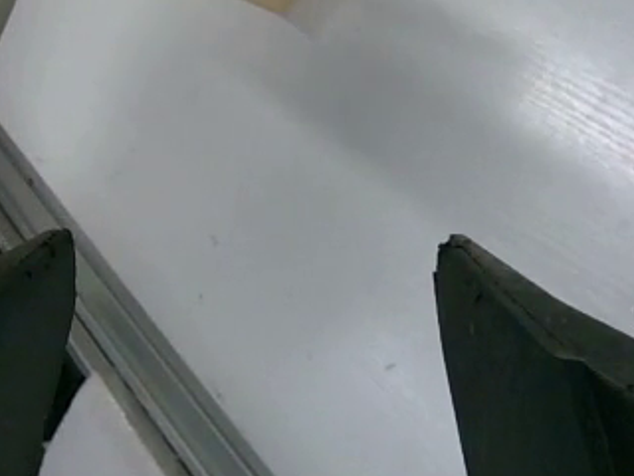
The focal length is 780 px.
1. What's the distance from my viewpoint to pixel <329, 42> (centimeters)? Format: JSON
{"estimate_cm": 50.1}
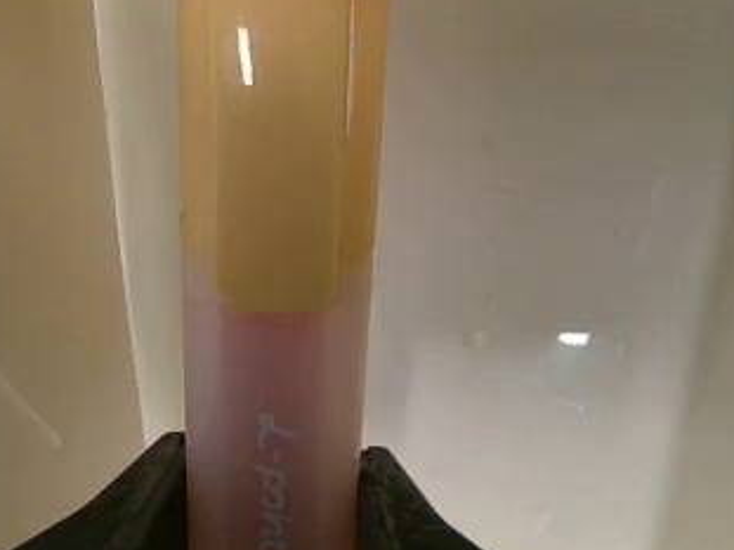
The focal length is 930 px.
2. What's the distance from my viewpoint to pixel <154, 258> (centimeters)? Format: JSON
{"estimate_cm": 18.2}
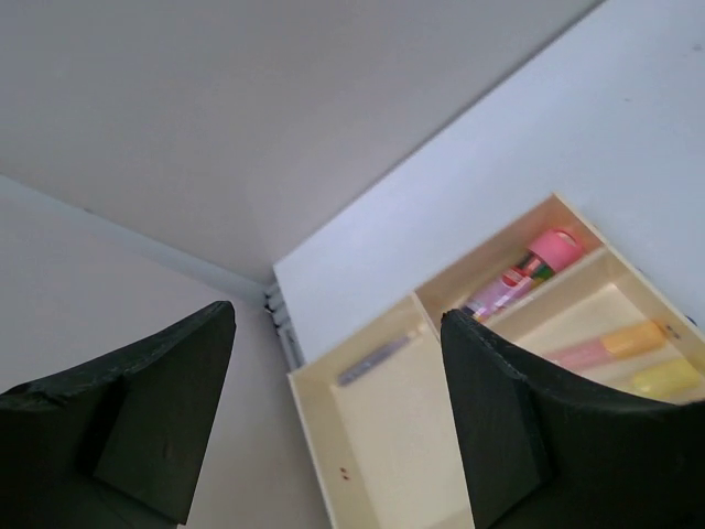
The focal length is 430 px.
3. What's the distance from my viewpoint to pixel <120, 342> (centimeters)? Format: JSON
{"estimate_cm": 41.1}
